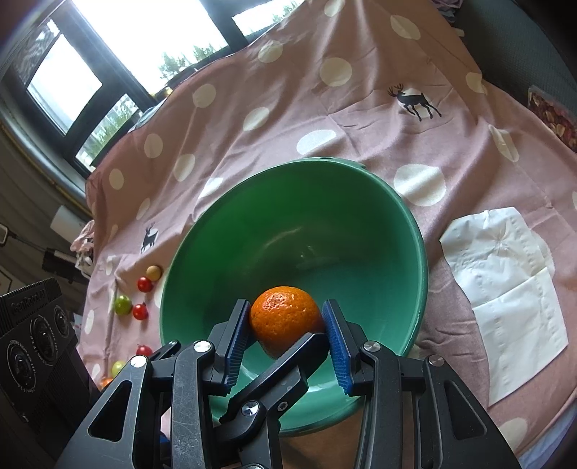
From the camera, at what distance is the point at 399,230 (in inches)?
5.12

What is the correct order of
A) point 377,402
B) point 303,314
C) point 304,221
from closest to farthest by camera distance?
point 377,402, point 303,314, point 304,221

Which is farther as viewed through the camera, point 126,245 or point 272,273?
point 126,245

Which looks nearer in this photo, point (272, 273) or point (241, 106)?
point (272, 273)

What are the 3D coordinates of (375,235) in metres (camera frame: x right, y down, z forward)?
(0.071, -0.010, 0.171)

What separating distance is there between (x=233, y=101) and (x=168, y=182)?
244mm

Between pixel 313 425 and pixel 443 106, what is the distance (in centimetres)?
43.4

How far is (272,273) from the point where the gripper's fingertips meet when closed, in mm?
96

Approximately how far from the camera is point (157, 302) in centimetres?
30.0

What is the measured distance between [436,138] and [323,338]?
30.8cm

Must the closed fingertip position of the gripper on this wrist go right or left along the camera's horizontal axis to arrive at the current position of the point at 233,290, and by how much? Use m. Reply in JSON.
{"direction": "left", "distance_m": 0.058}

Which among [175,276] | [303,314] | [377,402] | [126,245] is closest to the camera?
[377,402]

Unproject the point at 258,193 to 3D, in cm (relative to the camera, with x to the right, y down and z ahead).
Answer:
(-2.8, -5.1, 20.5)

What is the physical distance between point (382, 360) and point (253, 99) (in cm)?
51.2

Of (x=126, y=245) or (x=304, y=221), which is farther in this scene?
(x=126, y=245)

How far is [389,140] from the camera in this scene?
25.3 cm

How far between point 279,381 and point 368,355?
0.04 metres

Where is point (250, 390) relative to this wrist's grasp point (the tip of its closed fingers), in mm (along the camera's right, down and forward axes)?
(-15, 18, -58)

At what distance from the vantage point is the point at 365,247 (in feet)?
0.60

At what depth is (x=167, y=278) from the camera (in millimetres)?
178

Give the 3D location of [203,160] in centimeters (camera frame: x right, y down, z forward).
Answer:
(-18.0, -18.6, 42.8)

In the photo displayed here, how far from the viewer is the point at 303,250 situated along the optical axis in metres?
0.22

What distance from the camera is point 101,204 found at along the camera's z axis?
54.2cm

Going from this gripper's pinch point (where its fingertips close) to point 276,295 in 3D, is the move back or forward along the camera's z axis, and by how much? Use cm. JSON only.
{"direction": "back", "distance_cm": 2.3}

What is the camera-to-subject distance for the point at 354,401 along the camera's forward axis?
0.08 m

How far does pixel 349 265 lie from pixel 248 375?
0.439 ft

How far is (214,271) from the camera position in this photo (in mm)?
219
